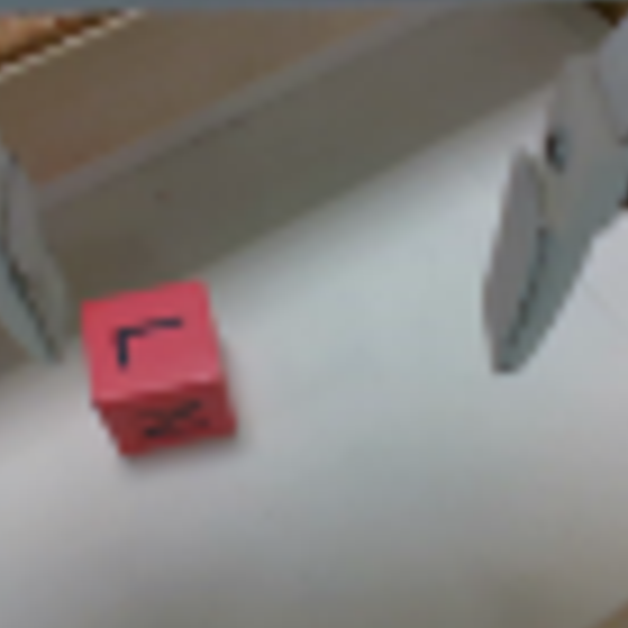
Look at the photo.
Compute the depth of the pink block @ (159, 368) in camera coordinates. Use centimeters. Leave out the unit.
25.3
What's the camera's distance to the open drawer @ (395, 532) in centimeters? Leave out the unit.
26.0
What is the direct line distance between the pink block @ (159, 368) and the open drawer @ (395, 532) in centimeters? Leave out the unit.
7.8
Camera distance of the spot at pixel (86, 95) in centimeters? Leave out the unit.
23.1
